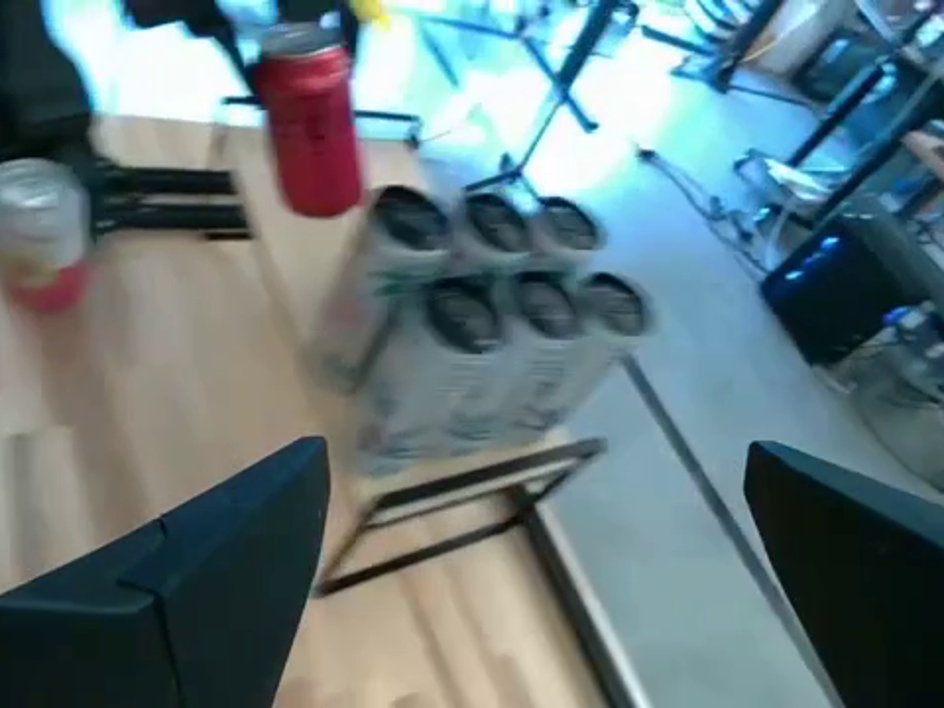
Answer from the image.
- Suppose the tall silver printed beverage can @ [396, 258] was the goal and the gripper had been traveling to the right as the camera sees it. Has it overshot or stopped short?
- overshot
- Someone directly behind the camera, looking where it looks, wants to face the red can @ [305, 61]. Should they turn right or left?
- left
